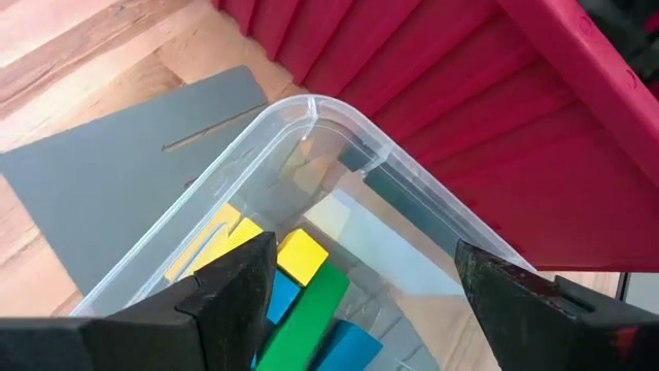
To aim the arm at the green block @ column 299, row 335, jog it 33 mm to the left and 116 mm down.
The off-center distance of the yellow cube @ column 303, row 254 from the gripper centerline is 31 mm to the left.
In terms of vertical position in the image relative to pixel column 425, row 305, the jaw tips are further up.
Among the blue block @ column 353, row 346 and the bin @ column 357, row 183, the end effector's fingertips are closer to the bin.
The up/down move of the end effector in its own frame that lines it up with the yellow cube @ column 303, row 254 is 67 mm down.
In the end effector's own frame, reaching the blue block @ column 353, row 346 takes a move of 5 mm to the right, 135 mm down and 92 mm forward.
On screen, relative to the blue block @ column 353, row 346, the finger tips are higher.
